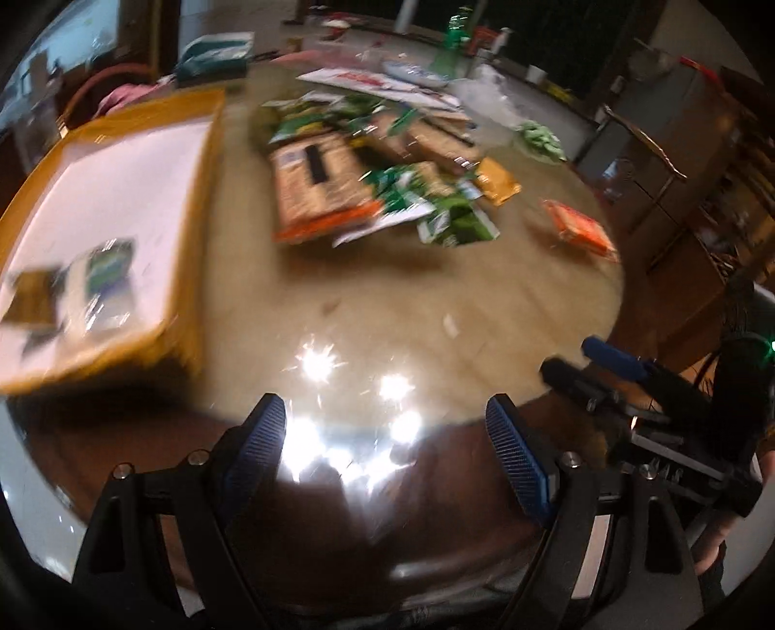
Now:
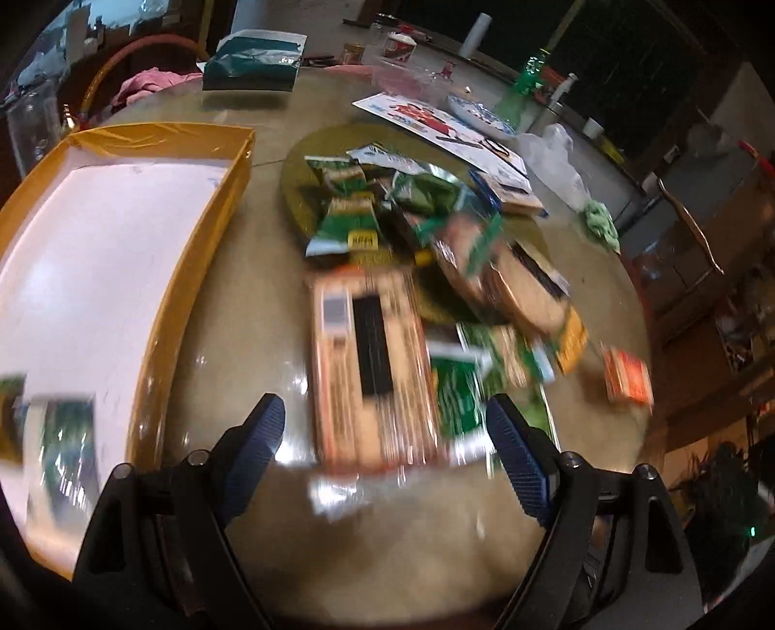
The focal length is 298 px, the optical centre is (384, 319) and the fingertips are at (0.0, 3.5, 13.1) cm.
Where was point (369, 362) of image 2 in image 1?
[313, 171]
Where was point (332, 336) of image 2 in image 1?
[288, 167]
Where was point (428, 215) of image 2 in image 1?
[359, 116]
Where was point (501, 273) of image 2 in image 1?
[414, 130]
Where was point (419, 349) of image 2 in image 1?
[348, 160]
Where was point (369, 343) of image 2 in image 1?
[313, 164]
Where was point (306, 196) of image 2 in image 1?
[268, 130]
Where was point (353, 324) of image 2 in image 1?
[302, 159]
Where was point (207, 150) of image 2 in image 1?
[190, 112]
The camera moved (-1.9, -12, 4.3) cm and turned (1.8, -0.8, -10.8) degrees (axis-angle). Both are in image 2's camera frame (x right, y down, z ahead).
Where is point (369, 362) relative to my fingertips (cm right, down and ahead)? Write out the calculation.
Same point in image 1: (313, 171)
Lens distortion: too large to triangulate
Depth by eye ~ 13.7 cm
Right of the camera = (x - centre x) * depth / focal length = (369 - 384) * 13.7 / 298 = -0.7 cm
Down from the camera = (y - centre y) * depth / focal length = (362 - 319) * 13.7 / 298 = 2.0 cm
From the fingertips = (right, down, depth) - fingertips = (-0.7, 2.0, 13.7) - (0.0, 3.5, 13.1) = (-0.7, -1.5, 0.6) cm
Between the fingers? maybe
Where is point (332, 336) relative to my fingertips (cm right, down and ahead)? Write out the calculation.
Same point in image 1: (288, 167)
Lens distortion: too large to triangulate
Depth by eye ~ 14.2 cm
Right of the camera = (x - centre x) * depth / focal length = (332 - 384) * 14.2 / 298 = -2.5 cm
Down from the camera = (y - centre y) * depth / focal length = (336 - 319) * 14.2 / 298 = 0.8 cm
From the fingertips = (right, down, depth) - fingertips = (-2.5, 0.8, 14.2) - (0.0, 3.5, 13.1) = (-2.5, -2.7, 1.1) cm
Between the fingers? no
